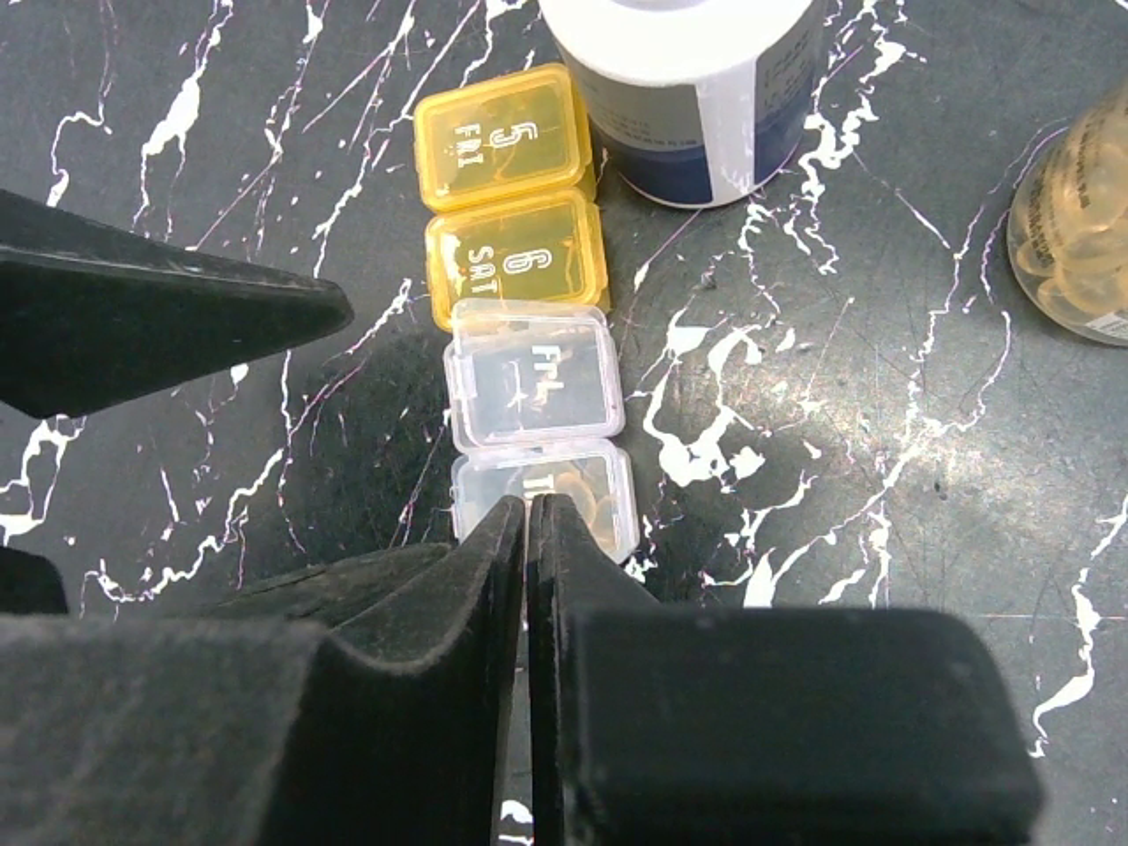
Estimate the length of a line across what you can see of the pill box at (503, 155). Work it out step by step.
Actual size: about 2.9 cm
Edges: (497, 79), (507, 197)
Size in the image = sqrt((507 - 497)^2 + (197 - 79)^2) = 118 px
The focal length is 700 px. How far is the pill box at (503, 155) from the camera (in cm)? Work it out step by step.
Depth = focal length * actual size / size in the image = 700 * 2.9 / 118 = 17.2 cm
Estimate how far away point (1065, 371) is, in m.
0.150
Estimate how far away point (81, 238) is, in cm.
12.9
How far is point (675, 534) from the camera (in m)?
0.170
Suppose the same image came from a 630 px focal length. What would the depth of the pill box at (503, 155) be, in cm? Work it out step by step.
Depth = focal length * actual size / size in the image = 630 * 2.9 / 118 = 15.5 cm
